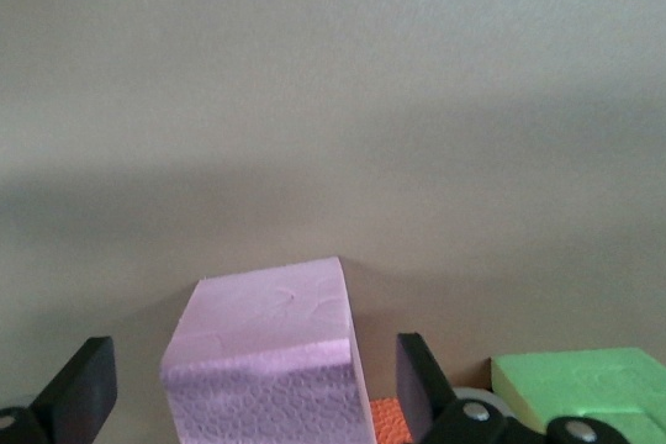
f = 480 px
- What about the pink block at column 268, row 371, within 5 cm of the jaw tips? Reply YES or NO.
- YES.
